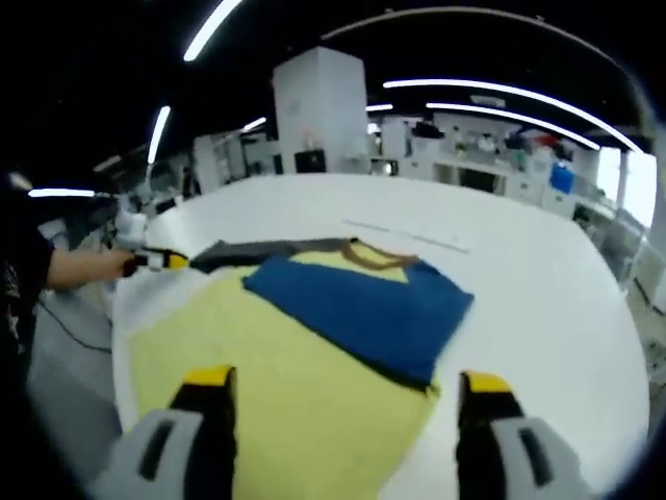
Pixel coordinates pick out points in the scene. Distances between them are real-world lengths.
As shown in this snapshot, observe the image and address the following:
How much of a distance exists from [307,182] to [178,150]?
5.409m

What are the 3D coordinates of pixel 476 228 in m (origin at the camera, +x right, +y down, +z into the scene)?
(0.314, -0.096, 0.442)

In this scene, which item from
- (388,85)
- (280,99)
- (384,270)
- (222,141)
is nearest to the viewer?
(384,270)

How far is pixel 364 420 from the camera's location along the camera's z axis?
14.5cm

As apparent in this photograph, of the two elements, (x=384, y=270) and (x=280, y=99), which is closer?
(x=384, y=270)

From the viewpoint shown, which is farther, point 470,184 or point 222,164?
point 222,164

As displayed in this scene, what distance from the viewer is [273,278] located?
32.2cm

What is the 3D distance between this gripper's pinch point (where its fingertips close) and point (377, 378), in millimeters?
70

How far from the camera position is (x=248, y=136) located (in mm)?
4877

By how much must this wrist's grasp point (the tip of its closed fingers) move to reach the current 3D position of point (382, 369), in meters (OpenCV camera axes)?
(0.025, 0.038, 0.059)

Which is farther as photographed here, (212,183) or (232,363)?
(212,183)

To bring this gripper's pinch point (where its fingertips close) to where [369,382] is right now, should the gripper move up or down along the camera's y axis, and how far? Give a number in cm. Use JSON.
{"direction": "down", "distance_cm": 4.6}

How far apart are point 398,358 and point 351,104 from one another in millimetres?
3451

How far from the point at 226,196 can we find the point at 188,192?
14.127 feet

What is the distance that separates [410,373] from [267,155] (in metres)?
6.027

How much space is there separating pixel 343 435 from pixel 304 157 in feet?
9.584

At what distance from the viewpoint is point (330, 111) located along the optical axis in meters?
2.356

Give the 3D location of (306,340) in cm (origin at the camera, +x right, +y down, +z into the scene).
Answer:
(-3.9, 7.6, 22.5)

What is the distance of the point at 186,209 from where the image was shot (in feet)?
3.352

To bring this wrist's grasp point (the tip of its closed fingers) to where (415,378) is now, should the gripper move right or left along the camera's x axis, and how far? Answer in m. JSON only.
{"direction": "right", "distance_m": 0.052}

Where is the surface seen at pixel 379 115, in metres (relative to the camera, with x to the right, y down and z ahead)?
(0.968, -4.113, 4.712)

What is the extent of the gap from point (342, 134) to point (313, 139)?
16.57 inches

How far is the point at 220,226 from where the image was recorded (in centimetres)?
60.5

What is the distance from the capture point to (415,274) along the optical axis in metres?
0.304

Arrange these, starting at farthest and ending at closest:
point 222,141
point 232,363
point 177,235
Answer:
1. point 222,141
2. point 177,235
3. point 232,363

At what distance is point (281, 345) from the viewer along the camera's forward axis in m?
0.220

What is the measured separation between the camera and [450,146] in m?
4.103
